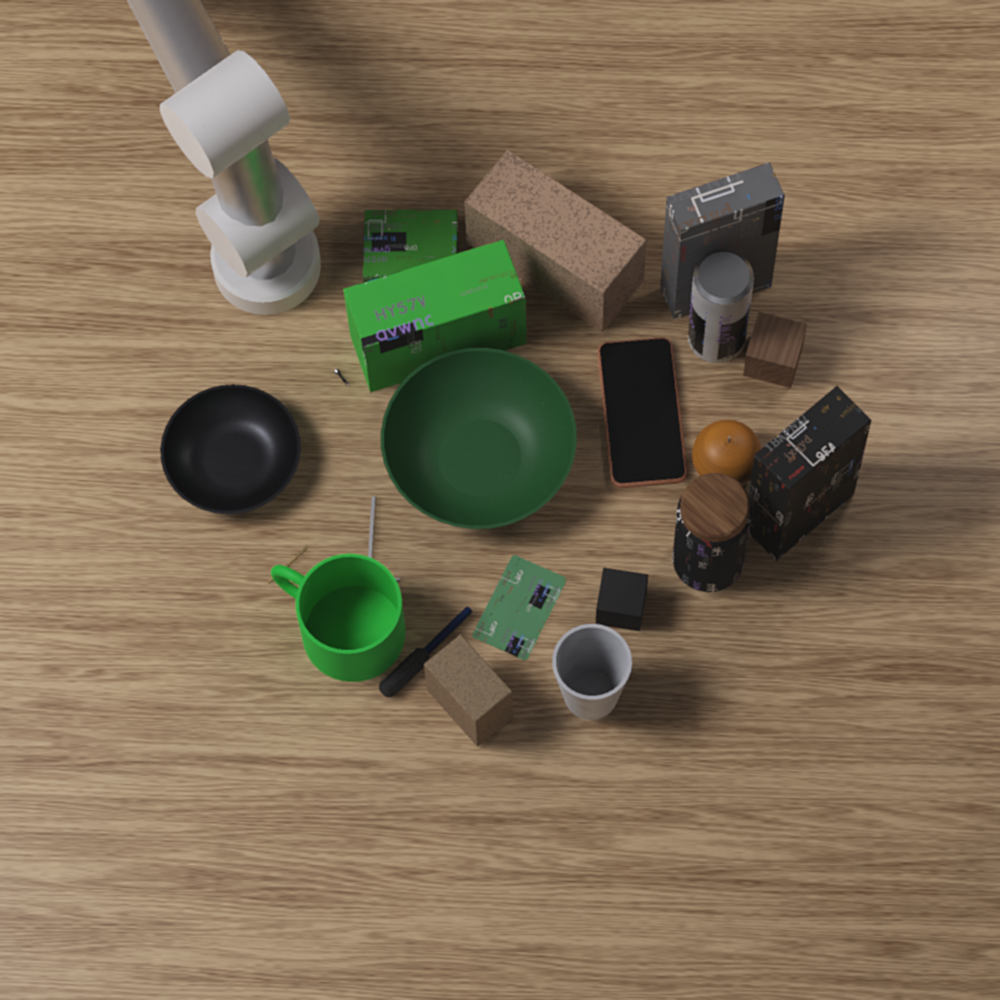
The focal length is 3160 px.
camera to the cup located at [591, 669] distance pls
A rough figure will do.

9 feet

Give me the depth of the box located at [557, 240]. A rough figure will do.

9 feet

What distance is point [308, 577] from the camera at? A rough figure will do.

9 feet

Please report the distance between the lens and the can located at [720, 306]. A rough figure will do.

9 feet

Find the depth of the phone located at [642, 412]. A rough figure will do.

9 feet

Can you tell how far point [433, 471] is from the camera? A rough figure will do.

9 feet

